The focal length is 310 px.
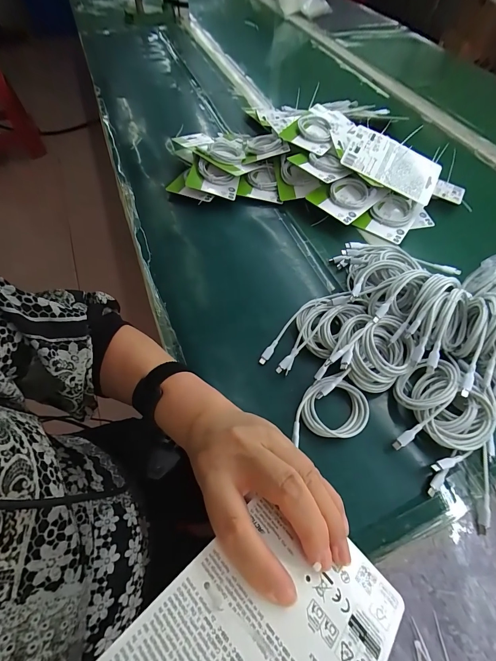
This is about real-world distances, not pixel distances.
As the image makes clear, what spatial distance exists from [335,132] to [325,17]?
1.536m

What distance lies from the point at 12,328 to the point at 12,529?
14.8cm

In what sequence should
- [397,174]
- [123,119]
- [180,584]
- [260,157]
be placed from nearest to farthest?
[180,584] < [397,174] < [260,157] < [123,119]

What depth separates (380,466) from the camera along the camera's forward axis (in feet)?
1.244

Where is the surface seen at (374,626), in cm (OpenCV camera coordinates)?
(6.9, 16.1, 17.1)

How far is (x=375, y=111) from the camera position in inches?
31.87

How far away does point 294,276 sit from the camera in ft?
1.788

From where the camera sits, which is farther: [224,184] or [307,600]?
[224,184]

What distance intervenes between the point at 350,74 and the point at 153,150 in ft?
2.419

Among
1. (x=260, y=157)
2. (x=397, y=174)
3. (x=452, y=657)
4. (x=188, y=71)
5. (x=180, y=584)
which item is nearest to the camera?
(x=180, y=584)

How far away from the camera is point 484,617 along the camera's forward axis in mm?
299

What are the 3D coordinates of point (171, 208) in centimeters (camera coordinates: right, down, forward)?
(-15.8, -25.4, 65.3)

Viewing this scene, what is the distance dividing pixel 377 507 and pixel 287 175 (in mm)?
609

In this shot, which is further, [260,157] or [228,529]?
[260,157]

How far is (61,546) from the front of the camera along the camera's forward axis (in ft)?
0.770

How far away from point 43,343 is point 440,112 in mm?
1207

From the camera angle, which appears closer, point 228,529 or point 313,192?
point 228,529

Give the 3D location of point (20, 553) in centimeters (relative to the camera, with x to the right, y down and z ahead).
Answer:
(-15.5, 15.2, 21.4)

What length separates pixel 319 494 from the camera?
189 mm

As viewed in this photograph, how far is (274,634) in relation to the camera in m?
0.155

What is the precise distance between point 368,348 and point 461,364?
12.2 cm

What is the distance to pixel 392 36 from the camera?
1.350 m

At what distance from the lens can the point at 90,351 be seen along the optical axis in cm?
31.5
